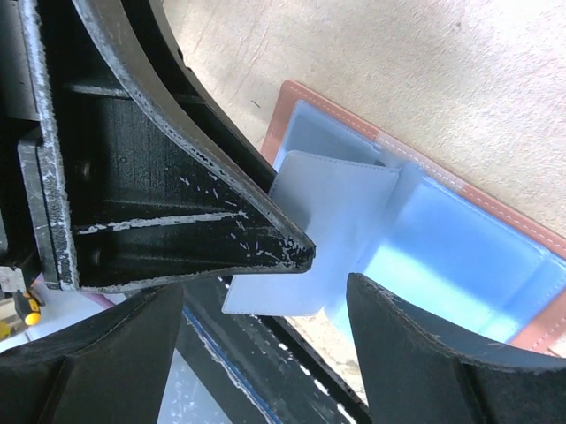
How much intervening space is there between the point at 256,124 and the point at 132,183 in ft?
0.42

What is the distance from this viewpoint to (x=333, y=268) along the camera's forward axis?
0.18 metres

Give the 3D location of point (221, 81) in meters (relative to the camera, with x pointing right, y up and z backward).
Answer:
(-0.038, 0.080, -0.234)

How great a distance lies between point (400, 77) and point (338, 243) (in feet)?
0.25

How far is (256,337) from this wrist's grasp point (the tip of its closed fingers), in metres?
0.14

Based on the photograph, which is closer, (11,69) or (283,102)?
(11,69)

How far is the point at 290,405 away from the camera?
26.0 centimetres

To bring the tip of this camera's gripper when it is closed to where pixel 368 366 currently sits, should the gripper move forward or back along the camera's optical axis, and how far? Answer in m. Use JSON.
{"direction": "back", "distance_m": 0.031}

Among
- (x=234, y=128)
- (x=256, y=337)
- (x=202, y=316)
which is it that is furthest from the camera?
(x=202, y=316)

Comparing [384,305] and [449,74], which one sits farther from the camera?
[449,74]

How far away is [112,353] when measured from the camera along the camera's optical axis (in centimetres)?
8.0

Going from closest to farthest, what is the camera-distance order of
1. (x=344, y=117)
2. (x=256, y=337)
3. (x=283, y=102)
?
(x=344, y=117) < (x=283, y=102) < (x=256, y=337)

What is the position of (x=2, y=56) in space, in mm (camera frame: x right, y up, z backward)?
(-65, 36, -86)

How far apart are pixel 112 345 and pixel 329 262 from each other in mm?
115

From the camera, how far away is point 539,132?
0.451ft

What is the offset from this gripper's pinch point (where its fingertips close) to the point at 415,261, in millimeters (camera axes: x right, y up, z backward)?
(66, 6, -24)

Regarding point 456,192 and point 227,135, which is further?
point 456,192

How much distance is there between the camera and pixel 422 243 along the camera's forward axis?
6.61 inches

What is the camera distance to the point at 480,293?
157 mm

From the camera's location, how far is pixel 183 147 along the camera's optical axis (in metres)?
0.10

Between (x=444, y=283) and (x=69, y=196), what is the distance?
14.5 centimetres

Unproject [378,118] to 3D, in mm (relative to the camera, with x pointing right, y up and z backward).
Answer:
(43, 42, -175)

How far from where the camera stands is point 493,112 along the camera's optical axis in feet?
0.48

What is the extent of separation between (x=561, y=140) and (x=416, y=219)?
2.26 inches

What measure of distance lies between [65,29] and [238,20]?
149 millimetres

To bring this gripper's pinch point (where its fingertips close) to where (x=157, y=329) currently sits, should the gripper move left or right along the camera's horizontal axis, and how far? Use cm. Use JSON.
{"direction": "left", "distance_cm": 2.9}

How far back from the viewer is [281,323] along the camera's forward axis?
0.25 meters
